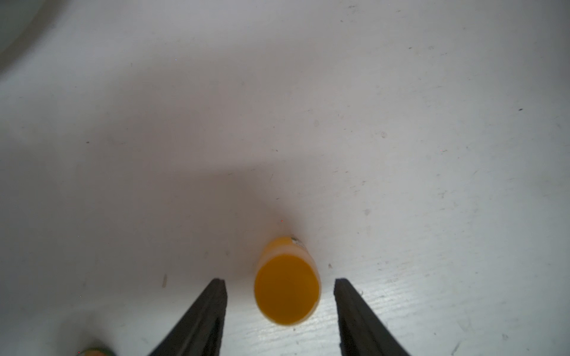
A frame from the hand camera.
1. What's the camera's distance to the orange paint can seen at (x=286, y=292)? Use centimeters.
9.5cm
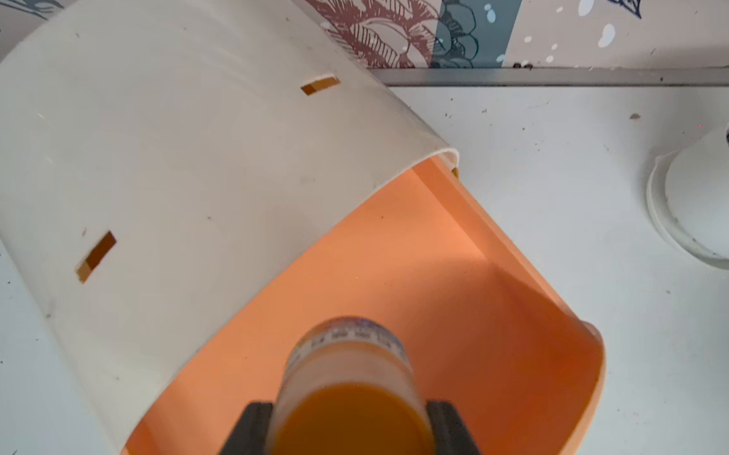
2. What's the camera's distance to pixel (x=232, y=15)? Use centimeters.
19.6cm
